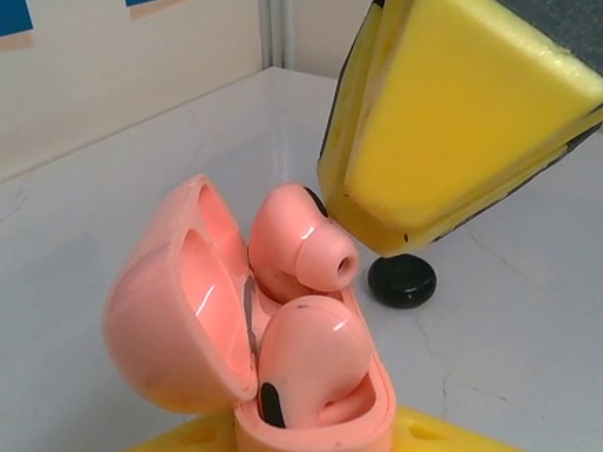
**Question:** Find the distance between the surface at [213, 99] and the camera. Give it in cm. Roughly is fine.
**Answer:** About 74 centimeters.

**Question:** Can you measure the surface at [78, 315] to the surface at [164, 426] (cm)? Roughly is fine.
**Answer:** About 12 centimeters apart.

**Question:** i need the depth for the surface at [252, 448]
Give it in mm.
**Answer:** That's 64 millimeters.

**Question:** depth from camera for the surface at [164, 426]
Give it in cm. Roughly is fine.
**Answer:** 30 centimeters from the camera.

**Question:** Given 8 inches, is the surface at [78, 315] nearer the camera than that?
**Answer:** No.

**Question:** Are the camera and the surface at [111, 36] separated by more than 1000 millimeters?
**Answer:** No.

